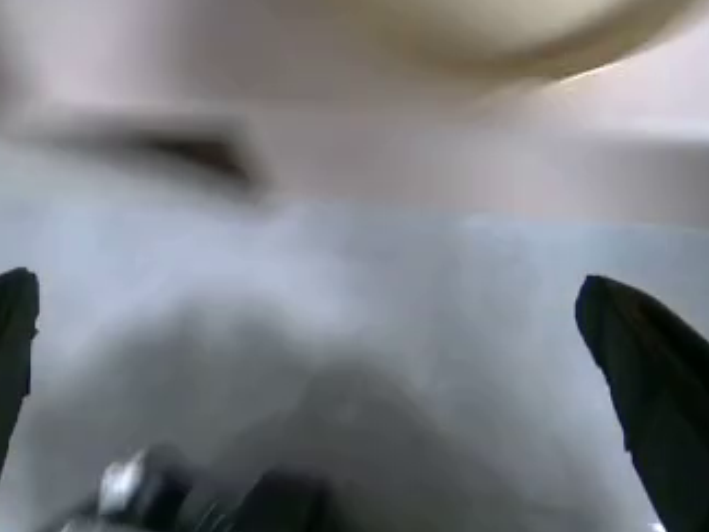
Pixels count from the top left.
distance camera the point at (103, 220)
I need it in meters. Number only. 0.74
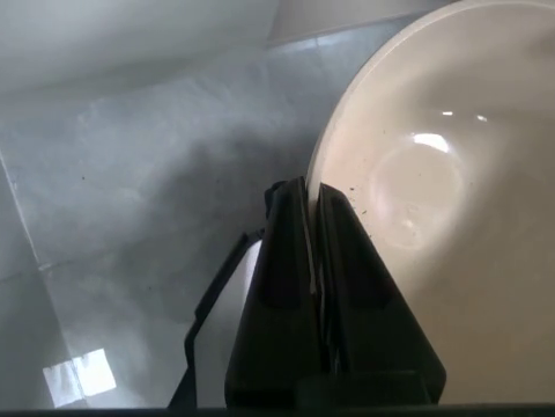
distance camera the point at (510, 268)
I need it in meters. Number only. 0.16
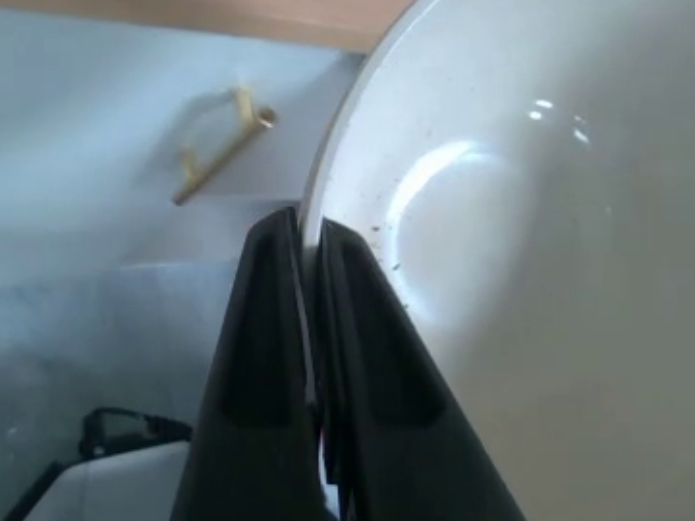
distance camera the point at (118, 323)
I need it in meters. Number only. 0.90
